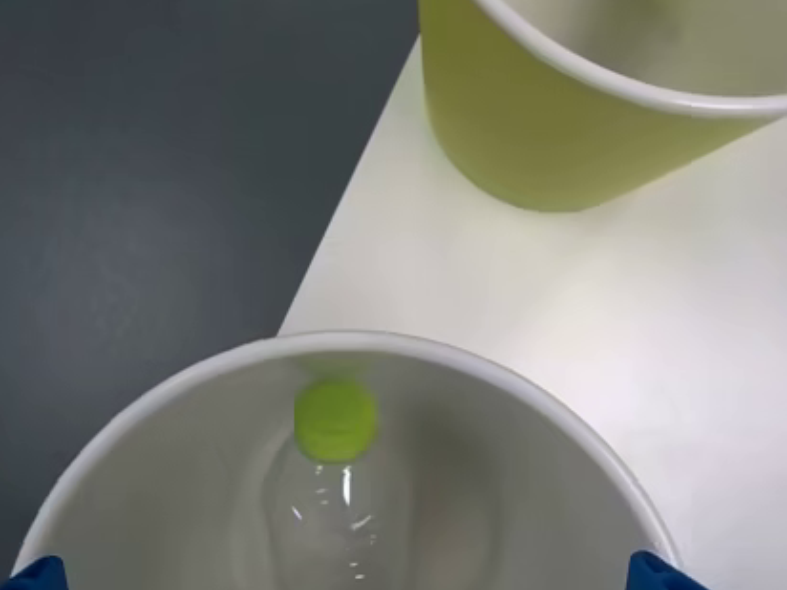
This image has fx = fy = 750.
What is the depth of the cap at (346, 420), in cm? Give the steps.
Actual size ≈ 3.1 cm
Endpoints: (295, 420), (377, 420)
Size in pixels = 377 - 295 = 82 px
Distance = focal length · actual size / size in pixels = 750 · 3.1 / 82 = 28.4 cm
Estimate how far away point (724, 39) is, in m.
0.384
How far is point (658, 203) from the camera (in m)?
0.449
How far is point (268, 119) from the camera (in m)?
0.463
